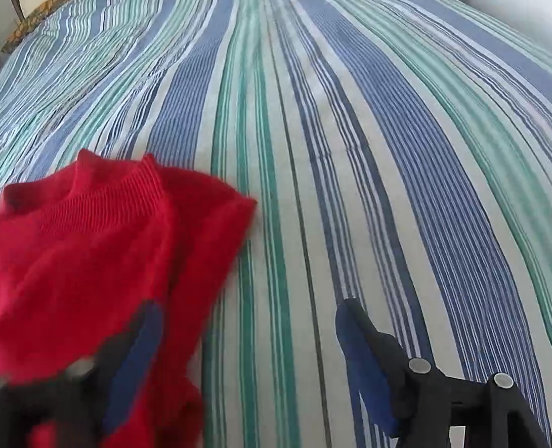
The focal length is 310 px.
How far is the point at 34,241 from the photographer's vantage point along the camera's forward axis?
0.759 feet

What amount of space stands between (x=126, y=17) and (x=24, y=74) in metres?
0.479

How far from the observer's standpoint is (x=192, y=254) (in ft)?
0.621

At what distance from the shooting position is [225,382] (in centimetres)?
14.9

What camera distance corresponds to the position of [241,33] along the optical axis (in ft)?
1.529

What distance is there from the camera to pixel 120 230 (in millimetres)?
210

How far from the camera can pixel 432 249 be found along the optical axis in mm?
178

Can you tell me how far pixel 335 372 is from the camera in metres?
0.146

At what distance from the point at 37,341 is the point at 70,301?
0.040 m

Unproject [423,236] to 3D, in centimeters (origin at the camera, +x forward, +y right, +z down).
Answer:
(18.4, 9.3, 0.8)

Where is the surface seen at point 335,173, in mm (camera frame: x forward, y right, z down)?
(222, 43, -36)

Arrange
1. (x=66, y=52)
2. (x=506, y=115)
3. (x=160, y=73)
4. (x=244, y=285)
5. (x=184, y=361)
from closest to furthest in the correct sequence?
(x=184, y=361)
(x=244, y=285)
(x=506, y=115)
(x=160, y=73)
(x=66, y=52)

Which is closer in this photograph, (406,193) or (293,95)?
(406,193)

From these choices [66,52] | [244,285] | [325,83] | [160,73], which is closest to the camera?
[244,285]

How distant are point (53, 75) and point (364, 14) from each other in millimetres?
862

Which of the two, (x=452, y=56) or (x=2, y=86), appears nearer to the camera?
(x=452, y=56)

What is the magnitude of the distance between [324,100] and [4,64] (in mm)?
1591

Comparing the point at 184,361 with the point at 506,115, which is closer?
the point at 184,361

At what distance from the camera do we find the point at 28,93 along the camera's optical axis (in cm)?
67.0

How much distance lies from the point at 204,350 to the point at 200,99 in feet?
0.847

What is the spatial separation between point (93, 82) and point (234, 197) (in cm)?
53.3

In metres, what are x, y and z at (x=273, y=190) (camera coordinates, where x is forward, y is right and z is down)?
(0.220, -0.002, -0.023)

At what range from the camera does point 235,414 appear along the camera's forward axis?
0.138 meters
